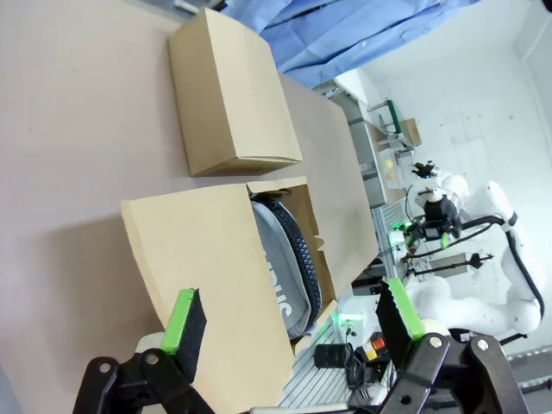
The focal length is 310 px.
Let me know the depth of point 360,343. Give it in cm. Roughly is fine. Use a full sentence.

Relative to the camera, point 360,343 sits at a depth of 103 centimetres.

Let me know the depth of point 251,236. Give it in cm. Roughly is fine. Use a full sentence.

Relative to the camera, point 251,236 sits at a depth of 37 centimetres.

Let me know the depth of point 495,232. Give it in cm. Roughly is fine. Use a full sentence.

Relative to the camera, point 495,232 sits at a depth of 260 centimetres.

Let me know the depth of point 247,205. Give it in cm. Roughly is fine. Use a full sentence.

Relative to the camera, point 247,205 sits at a depth of 38 centimetres.

